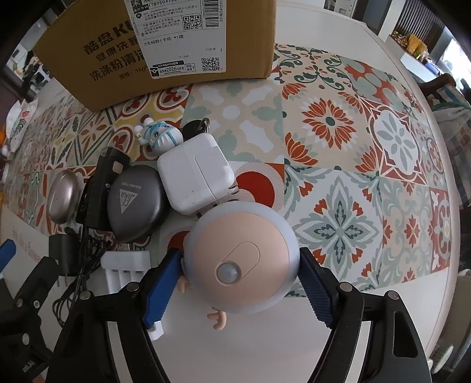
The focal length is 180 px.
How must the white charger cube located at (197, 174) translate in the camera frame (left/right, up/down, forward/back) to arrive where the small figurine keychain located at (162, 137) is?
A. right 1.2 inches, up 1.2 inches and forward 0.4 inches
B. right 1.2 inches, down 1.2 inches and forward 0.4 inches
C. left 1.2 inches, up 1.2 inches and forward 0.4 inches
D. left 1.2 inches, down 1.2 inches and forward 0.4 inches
C
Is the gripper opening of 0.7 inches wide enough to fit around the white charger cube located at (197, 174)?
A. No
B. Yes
A
